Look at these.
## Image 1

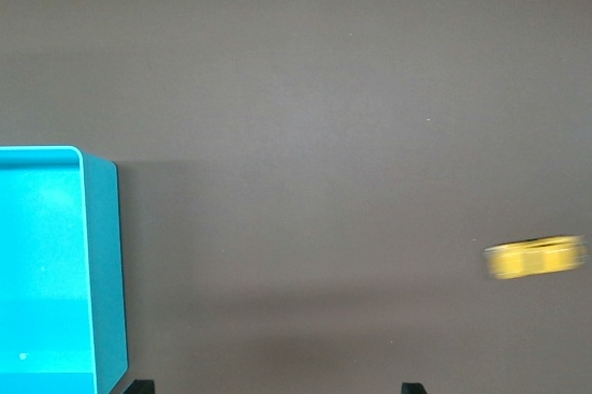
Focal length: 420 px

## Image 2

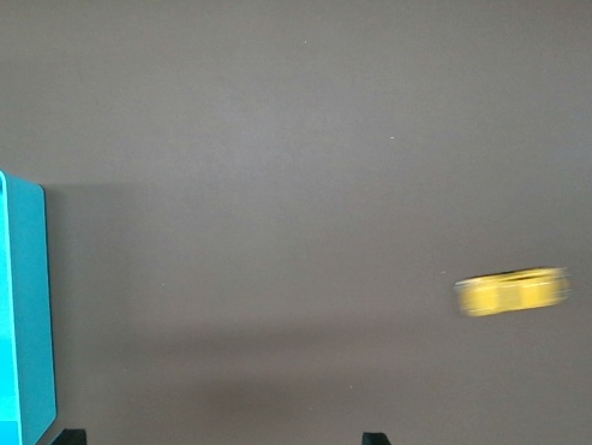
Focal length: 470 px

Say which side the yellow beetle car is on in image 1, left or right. right
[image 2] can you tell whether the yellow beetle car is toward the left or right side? right
